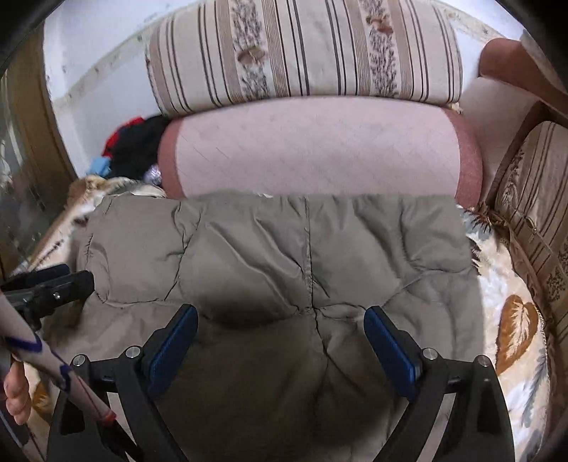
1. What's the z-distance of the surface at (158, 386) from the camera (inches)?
Approx. 2.4 inches.
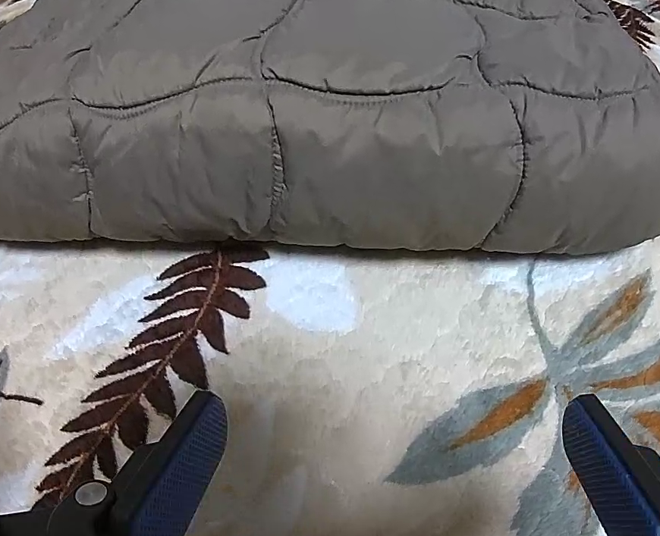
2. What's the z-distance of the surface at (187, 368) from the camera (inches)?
Approx. 7.9 inches.
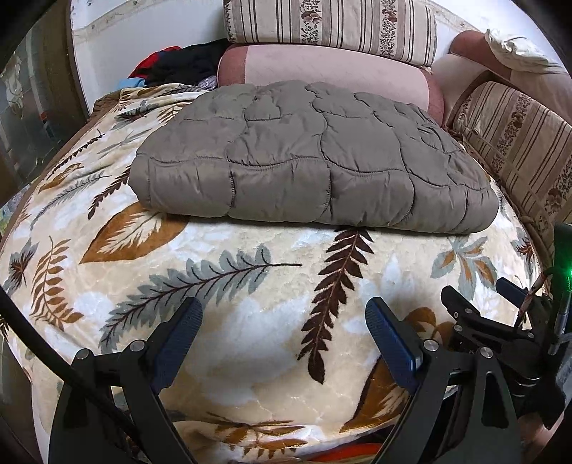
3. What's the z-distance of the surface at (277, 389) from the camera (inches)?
Approx. 6.3 inches.
